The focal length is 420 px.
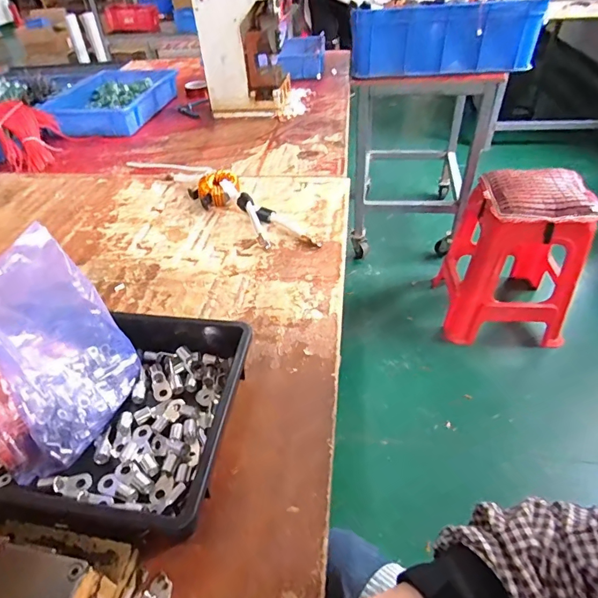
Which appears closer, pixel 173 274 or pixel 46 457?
pixel 46 457

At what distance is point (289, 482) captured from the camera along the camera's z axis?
0.42 meters

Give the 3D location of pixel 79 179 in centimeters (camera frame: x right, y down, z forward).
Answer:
(-50.5, -27.2, 95.5)

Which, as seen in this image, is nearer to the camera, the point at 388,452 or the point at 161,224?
the point at 161,224

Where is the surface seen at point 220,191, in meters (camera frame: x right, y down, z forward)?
(-0.153, -0.207, 0.818)

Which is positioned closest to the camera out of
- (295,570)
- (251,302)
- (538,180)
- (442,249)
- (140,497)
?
(295,570)

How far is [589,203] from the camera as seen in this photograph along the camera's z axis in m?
1.22

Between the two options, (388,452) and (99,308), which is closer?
(99,308)

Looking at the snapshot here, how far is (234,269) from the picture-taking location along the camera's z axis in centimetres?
69.0

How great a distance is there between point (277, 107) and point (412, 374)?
924mm

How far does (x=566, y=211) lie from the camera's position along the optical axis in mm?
1204

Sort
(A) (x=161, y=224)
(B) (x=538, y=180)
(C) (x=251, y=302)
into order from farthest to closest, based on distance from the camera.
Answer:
1. (B) (x=538, y=180)
2. (A) (x=161, y=224)
3. (C) (x=251, y=302)

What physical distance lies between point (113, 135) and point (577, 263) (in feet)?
4.55

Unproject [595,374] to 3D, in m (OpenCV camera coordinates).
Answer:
(0.935, 0.243, 1.352)

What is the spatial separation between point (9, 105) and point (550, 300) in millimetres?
1628

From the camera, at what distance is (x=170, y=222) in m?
0.81

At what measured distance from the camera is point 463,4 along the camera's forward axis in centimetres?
132.3

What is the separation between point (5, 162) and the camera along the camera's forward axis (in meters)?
1.01

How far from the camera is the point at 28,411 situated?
41.1 cm

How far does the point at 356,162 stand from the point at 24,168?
1.14 meters

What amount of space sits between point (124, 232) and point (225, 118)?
632 mm

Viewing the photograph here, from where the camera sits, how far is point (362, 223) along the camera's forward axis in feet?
5.98

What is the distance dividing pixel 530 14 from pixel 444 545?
61.12 inches
